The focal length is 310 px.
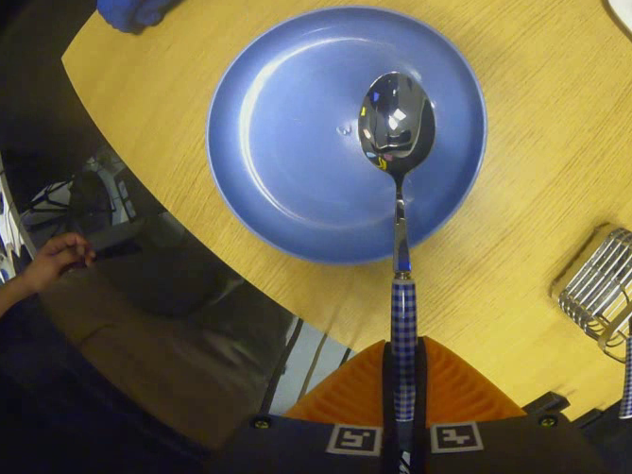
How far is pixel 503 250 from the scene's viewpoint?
0.722ft

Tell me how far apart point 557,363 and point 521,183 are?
24.8cm

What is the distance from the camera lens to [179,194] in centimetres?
27.5

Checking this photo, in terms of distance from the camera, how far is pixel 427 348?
11.9cm

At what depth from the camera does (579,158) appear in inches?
6.97

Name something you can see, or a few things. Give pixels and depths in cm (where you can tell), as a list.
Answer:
- wire cutlery holder (626,285)
- bare blue plate (285,143): 22.8 cm
- checked handle (631,375)
- steel spoon (396,124)
- round wooden table (550,115): 17.4 cm

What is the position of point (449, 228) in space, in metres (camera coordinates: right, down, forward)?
(0.103, -0.007, 0.225)

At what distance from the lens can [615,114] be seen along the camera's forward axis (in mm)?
151

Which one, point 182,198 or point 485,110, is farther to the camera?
point 182,198

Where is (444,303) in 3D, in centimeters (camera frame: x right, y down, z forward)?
(10.8, 6.8, 24.7)

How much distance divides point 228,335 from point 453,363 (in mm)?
327

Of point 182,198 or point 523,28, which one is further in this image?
point 182,198

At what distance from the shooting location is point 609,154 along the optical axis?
0.543 feet

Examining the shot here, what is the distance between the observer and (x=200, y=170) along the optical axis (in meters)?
0.262

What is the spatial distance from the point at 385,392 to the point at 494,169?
198 millimetres

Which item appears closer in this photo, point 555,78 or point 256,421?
point 256,421

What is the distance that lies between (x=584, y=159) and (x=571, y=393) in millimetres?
351

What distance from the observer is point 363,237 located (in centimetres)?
22.7
